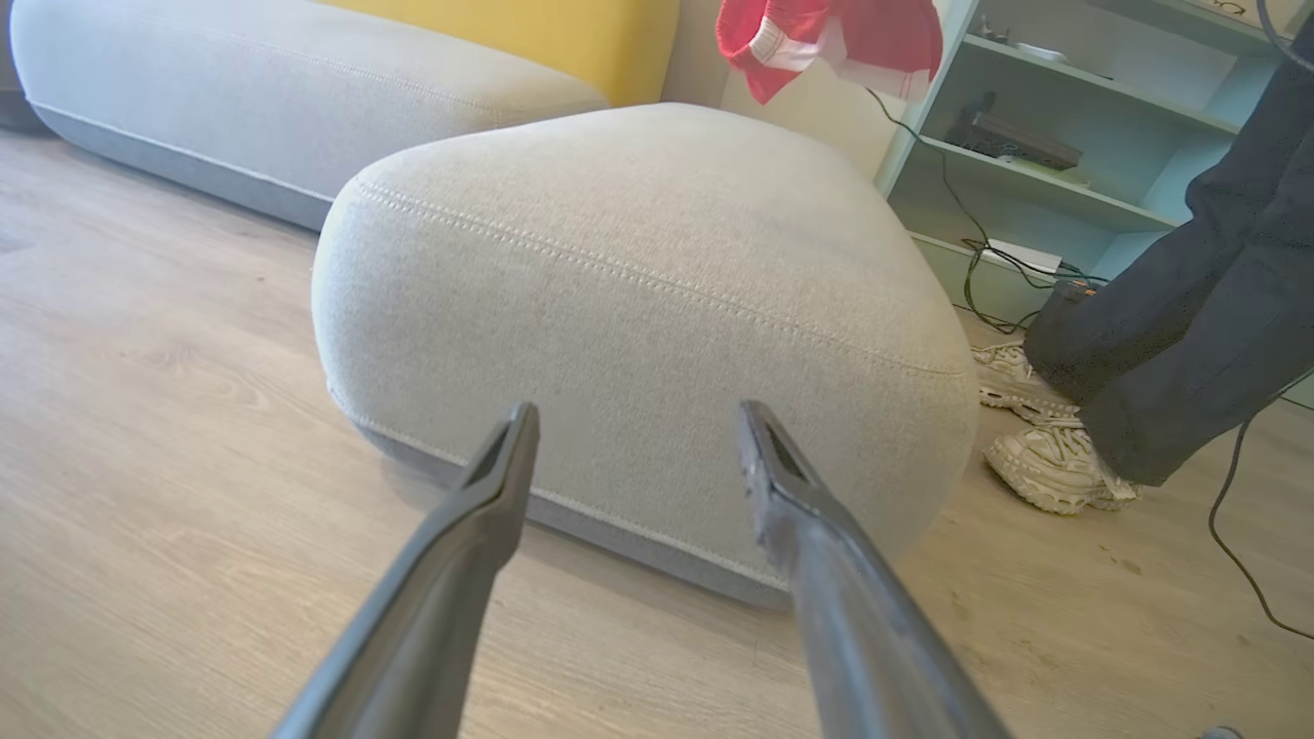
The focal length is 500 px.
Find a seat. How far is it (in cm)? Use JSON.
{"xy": [638, 257], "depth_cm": 36.7}
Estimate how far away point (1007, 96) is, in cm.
137.4
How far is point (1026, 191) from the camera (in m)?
1.429
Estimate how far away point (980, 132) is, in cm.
138.7
